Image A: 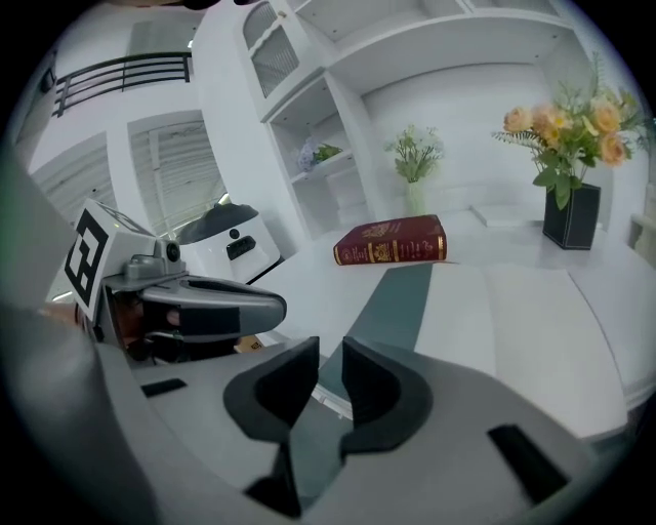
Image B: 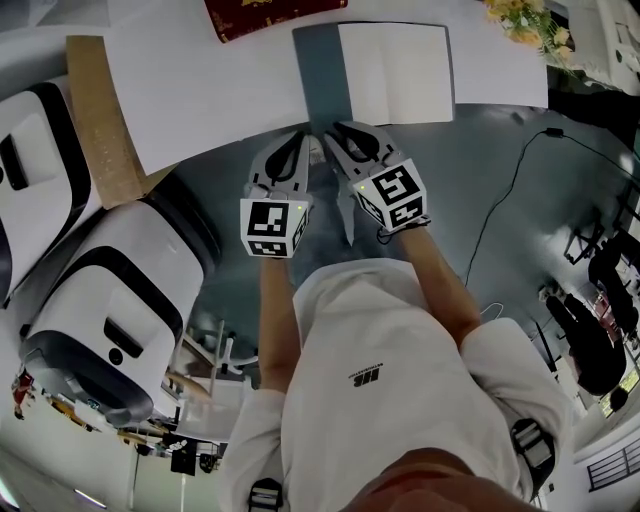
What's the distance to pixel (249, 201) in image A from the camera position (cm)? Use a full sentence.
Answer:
The picture puts pixel (249, 201) in image A at a depth of 116.2 cm.
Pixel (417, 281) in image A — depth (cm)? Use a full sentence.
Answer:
Pixel (417, 281) in image A is at a depth of 21.5 cm.
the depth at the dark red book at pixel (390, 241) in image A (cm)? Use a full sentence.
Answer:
The distance from the camera to the dark red book at pixel (390, 241) in image A is 27.4 cm.
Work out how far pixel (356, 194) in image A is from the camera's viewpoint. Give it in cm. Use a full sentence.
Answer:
The distance from the camera to pixel (356, 194) in image A is 65.3 cm.
